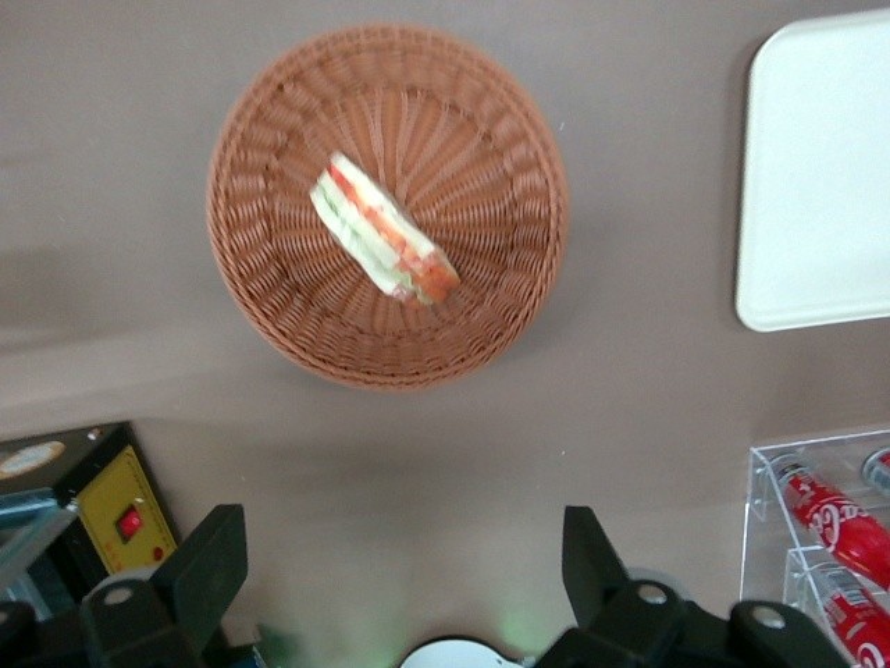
### If the image were cropped to keep only x >= width / 2, would the part of the shallow reddish-brown wicker basket at (251, 279) be cut out?
yes

### The shallow reddish-brown wicker basket at (251, 279) would end up on which side, left or right, if the picture were turned through 360°?
left

### To stop the sandwich at (383, 231) from being pushed sideways into the red button at (131, 523), which side of the sandwich at (383, 231) should a stopper go on, left or right, as the camera sees it?
left

### To pass between the sandwich at (383, 231) and the red button at (131, 523) without going around either, which side of the sandwich at (383, 231) should the fingers skim past, right or left?
left

### Moving sideways at a steady speed, the cream tray at (822, 181) would exit the picture quickest by heading which way, right or left?
right

